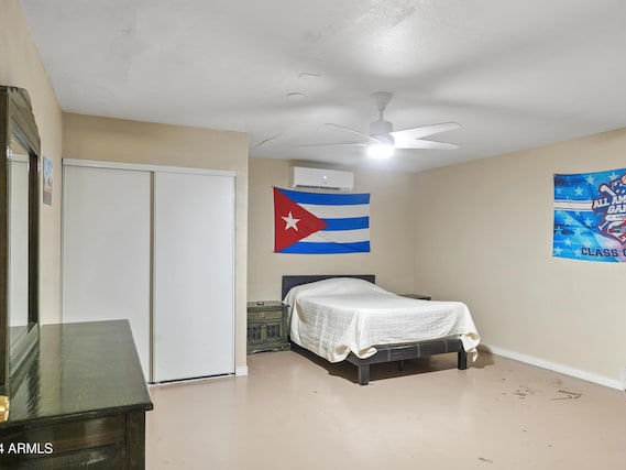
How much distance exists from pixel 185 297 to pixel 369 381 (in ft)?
6.22

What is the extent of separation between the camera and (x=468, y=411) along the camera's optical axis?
3468 mm

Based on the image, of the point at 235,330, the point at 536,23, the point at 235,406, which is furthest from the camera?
the point at 235,330

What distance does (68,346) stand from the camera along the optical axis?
2028 millimetres

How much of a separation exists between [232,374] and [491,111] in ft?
10.9

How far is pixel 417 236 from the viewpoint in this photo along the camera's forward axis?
665 centimetres

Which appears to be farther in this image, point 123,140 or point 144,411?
point 123,140

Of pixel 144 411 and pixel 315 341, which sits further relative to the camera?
pixel 315 341

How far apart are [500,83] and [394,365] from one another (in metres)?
3.08

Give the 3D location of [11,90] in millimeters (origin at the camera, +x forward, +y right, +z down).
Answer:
(1501, -995, -476)

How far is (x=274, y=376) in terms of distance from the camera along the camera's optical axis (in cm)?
435

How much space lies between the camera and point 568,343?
447cm

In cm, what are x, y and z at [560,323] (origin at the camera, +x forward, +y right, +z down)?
(456, 258, 92)

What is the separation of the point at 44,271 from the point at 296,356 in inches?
117

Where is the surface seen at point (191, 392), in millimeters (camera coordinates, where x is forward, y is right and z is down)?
(3891, -1047, 1364)

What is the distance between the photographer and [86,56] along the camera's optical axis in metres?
2.64

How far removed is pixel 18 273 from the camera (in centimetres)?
184

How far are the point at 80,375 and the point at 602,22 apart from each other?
8.92 ft

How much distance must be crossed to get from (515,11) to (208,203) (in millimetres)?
3020

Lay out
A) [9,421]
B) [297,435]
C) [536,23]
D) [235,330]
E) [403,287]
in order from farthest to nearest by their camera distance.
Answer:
[403,287], [235,330], [297,435], [536,23], [9,421]

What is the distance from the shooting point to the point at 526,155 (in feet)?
16.2

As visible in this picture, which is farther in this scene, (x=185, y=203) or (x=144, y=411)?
(x=185, y=203)

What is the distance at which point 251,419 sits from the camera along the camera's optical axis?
330 cm
